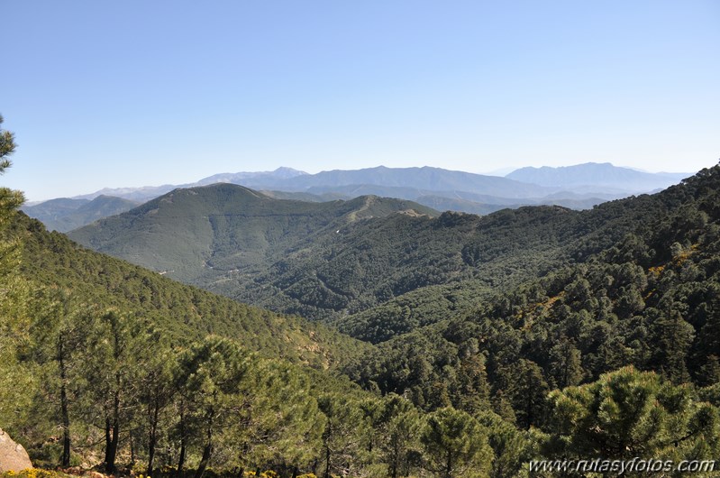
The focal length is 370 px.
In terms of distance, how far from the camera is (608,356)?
61.8 m

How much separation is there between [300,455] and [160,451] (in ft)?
33.2

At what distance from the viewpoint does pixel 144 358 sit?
2188 cm

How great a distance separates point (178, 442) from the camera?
22.4 m

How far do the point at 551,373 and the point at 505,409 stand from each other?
15.8m

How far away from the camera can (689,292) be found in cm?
6512

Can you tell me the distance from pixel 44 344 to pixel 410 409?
94.0 ft

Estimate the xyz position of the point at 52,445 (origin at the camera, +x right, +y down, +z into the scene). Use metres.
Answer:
(-19.14, 12.88, 22.83)

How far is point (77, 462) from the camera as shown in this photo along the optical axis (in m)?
23.4

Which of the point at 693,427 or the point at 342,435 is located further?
the point at 342,435

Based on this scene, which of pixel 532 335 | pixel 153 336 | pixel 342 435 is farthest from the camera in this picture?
pixel 532 335

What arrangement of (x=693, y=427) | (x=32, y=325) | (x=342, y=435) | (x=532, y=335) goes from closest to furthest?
(x=693, y=427) < (x=32, y=325) < (x=342, y=435) < (x=532, y=335)

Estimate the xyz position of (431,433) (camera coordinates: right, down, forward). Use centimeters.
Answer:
(494, 1348, 2544)

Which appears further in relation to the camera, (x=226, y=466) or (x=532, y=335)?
(x=532, y=335)

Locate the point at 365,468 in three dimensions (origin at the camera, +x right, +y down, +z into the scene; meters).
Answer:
(0.44, 18.47, 29.52)

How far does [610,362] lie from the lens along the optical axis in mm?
58750

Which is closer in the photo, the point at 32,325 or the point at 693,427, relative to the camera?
the point at 693,427

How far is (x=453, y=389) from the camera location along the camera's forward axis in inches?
2815

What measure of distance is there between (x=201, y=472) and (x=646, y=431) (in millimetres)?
20513

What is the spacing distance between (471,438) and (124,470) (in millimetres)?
22085

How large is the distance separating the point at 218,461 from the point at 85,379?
884cm

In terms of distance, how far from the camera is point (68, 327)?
20.9 metres

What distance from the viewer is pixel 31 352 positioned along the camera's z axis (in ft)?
66.7
